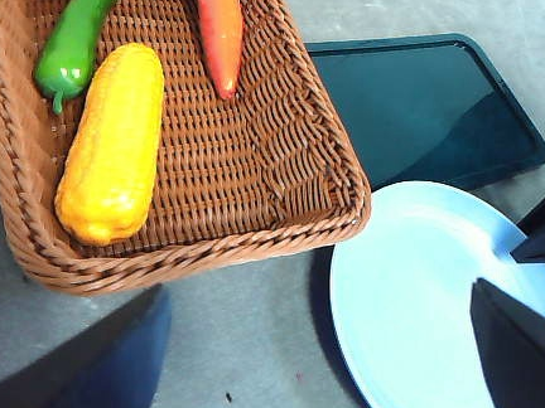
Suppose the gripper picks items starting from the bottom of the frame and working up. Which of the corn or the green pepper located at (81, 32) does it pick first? the corn
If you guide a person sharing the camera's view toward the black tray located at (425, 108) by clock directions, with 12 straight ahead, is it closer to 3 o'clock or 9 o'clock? 3 o'clock
